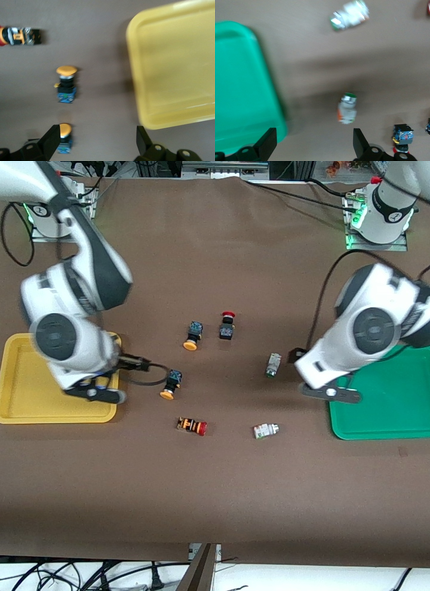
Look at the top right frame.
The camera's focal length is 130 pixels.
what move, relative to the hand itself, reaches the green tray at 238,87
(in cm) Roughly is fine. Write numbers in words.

left by seventeen centimetres, up by four centimetres, forward by twelve centimetres

